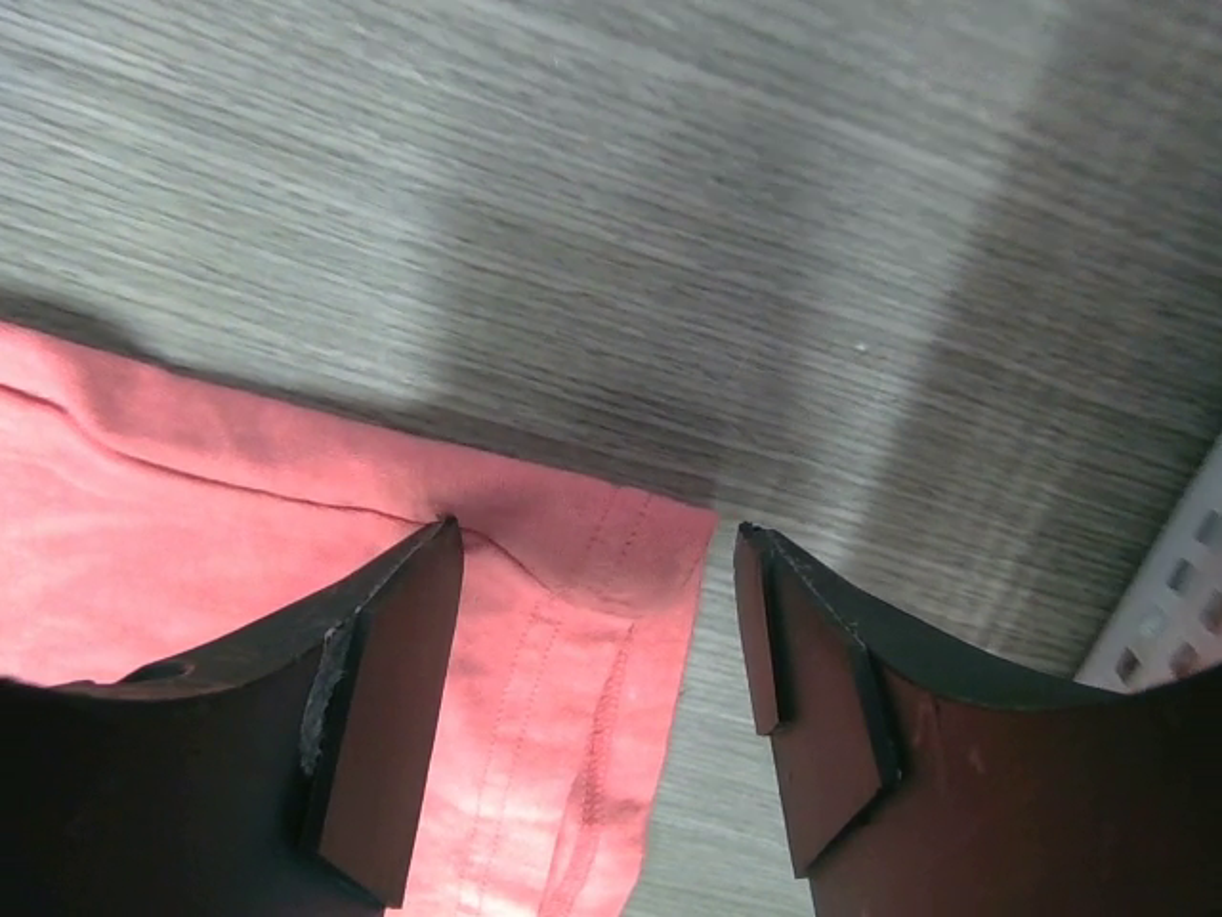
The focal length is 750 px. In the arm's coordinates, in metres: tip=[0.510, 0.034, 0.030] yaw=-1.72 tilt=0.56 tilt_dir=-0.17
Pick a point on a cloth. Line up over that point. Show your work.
Cloth: pixel (252, 497)
Spot straight below the gripper: (600, 531)
Offset right in the image ≈ -0.073 m
Offset up in the image ≈ 0.007 m
Image right, in the arm's axes = (cos(yaw), sin(yaw)) = (cos(-1.72), sin(-1.72)) = (-0.149, -0.989)
Image up, in the arm's axes = (-sin(yaw), cos(yaw)) = (0.989, -0.149)
Move = offset right × image right + offset up × image up = -0.073 × (-0.149, -0.989) + 0.007 × (0.989, -0.149) = (0.018, 0.071) m
New position = tip + move = (0.510, 0.034) + (0.018, 0.071) = (0.528, 0.105) m
Length of the move = √(0.018² + 0.071²) = 0.073 m
Lined up already (within 0.02 m)? 0.073 ≥ 0.02, so no
